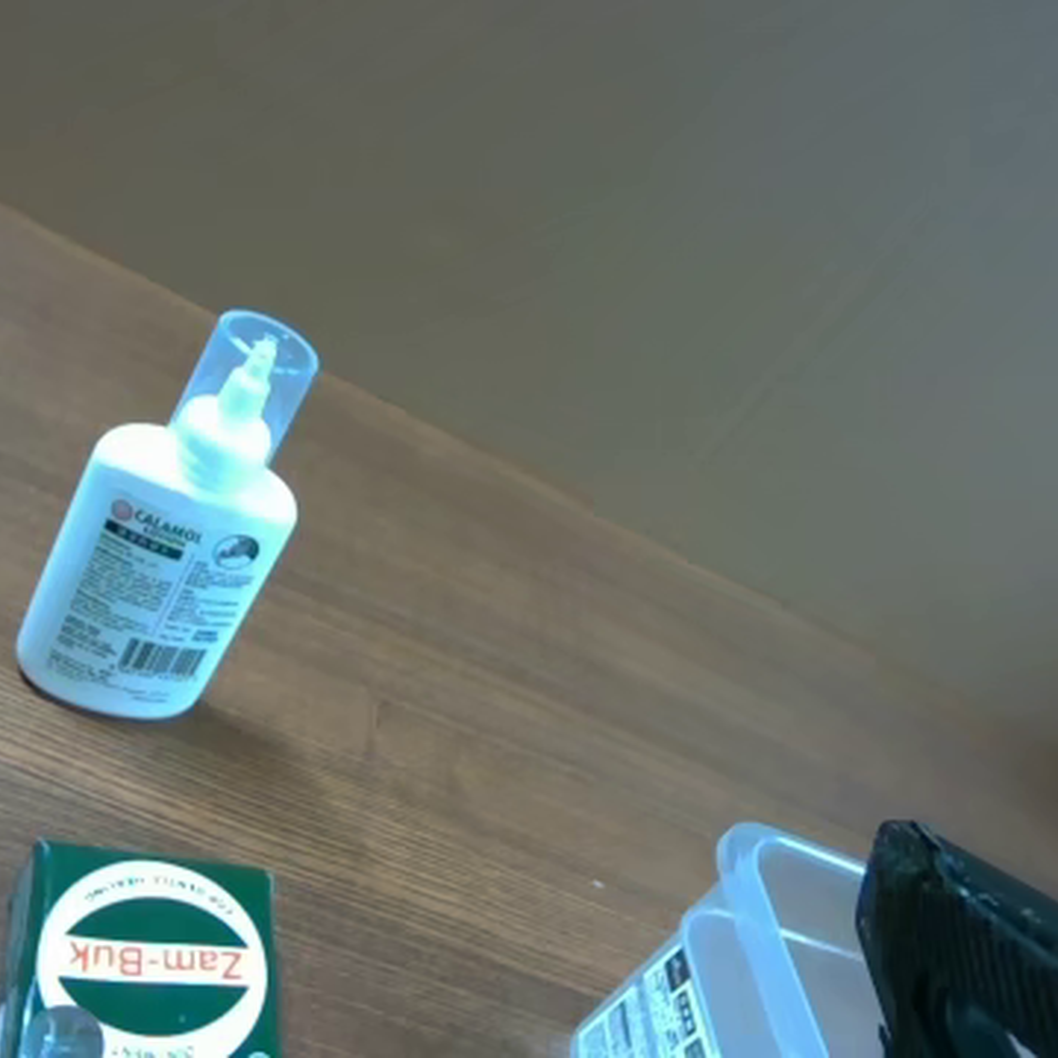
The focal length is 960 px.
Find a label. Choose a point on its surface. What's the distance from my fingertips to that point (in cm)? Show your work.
Where the fingertips would meet: at (401, 868), depth ≈ 9.5 cm
Label: at (174, 574), depth ≈ 28.1 cm
Forward = object depth - fingertip depth = 28.1 - 9.5 = 18.6 cm
Right of the fingertips ≈ -6.9 cm
Down from the fingertips ≈ -2.1 cm
Total distance = √(forward² + right² + down²) = √(18.6² + (-6.9)² + (-2.1)²) = 19.9 cm
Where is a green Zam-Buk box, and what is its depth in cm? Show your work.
Position in the image: (142, 930)
Opposite edges: (10, 949), (274, 949)
Size in pixels = 274 - 10 = 264 px
Real size ≈ 6.4 cm
Depth = focal length × real size / size in pixels = 960 × 6.4 / 264 = 23.3 cm
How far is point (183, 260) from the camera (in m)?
0.580
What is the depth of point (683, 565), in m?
0.663
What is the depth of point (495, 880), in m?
0.347
